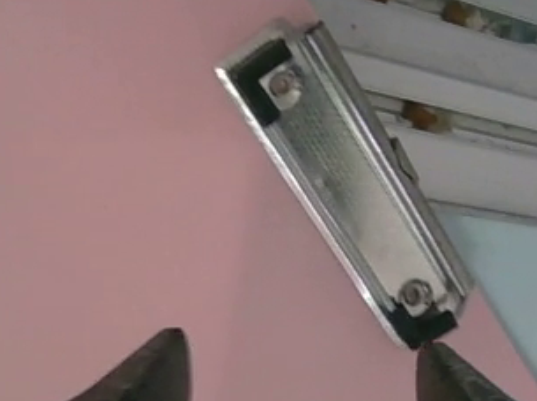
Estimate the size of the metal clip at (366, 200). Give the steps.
Real size ~ 9.9 cm
Endpoints: (260, 34), (448, 329)
Size in the image = sqrt((448 - 260)**2 + (329 - 34)**2) = 350 px
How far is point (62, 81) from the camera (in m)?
0.174
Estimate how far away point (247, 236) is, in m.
0.200
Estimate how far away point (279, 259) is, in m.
0.205
